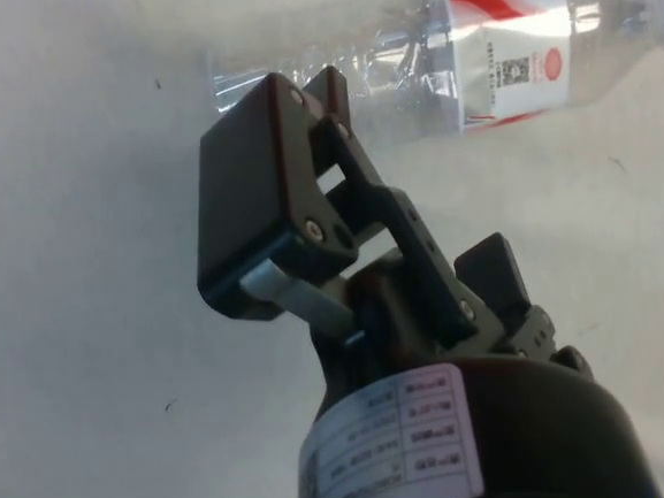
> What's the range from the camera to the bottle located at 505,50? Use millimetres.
301
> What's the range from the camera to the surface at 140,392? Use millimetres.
493
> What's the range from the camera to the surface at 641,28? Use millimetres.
313
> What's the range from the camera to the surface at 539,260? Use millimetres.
444
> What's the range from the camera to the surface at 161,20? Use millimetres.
338
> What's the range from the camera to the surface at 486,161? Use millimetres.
399
